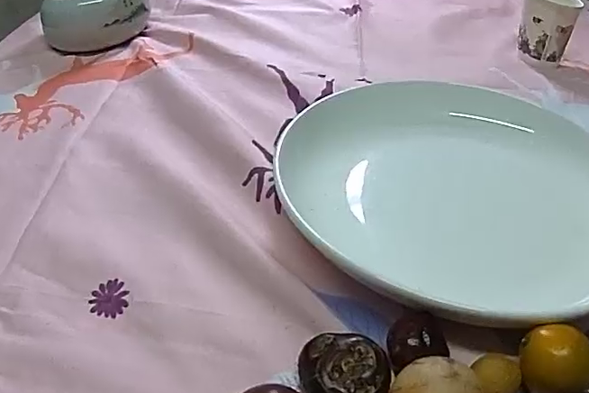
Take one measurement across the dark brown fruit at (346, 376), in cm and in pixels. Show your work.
Physical size ≈ 4.1 cm
Opposite edges: (299, 376), (391, 376)
Apparent size = 391 - 299 = 92 px
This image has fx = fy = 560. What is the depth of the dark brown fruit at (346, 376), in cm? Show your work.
Distance = focal length * physical size / apparent size = 560 * 4.1 / 92 = 25.0 cm
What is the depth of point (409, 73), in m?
0.518
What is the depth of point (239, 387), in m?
0.259
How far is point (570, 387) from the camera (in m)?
0.228
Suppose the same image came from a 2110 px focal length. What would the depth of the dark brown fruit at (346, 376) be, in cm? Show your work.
Distance = focal length * physical size / apparent size = 2110 * 4.1 / 92 = 94.0 cm
